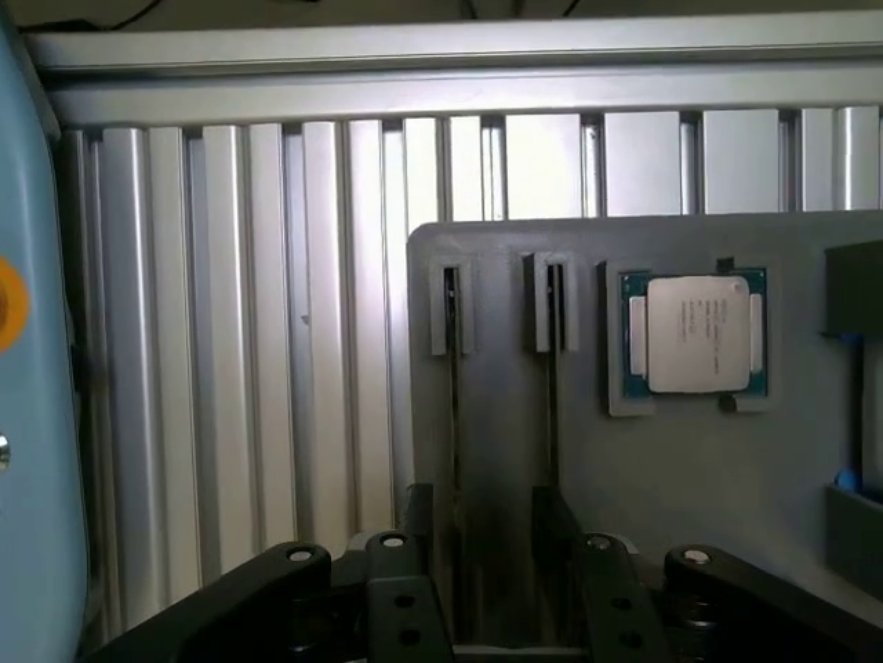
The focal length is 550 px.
How broad is the processor chip at column 697, row 314? A rough figure will do.
Answer:
4 centimetres
